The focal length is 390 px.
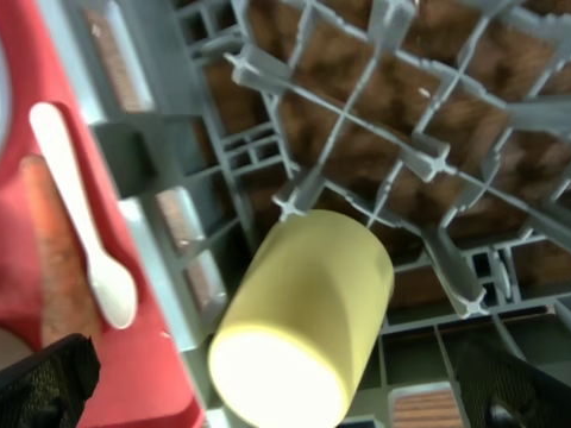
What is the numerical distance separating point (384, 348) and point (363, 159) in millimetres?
108

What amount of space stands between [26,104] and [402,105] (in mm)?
240

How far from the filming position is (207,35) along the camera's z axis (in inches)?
8.27

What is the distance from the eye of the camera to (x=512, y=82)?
0.195 m

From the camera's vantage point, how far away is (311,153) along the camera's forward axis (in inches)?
8.65

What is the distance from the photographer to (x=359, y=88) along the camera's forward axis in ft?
0.639

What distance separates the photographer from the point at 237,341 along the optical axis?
0.139 metres

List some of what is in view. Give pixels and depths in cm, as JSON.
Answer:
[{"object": "cup", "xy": [302, 315], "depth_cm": 13.9}]

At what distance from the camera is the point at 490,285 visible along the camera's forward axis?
0.704 ft

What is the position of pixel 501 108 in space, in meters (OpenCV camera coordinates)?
(0.104, -0.051, 0.188)

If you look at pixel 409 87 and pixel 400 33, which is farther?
pixel 409 87

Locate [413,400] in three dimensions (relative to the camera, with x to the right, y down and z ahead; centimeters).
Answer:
(8.2, 12.0, 24.9)

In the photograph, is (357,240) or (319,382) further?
(357,240)

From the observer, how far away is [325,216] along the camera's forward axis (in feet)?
0.646

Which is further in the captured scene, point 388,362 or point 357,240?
point 388,362

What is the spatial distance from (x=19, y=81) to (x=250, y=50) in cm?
20.3

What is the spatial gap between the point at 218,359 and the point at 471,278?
10.1cm

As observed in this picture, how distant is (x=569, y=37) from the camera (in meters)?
0.170
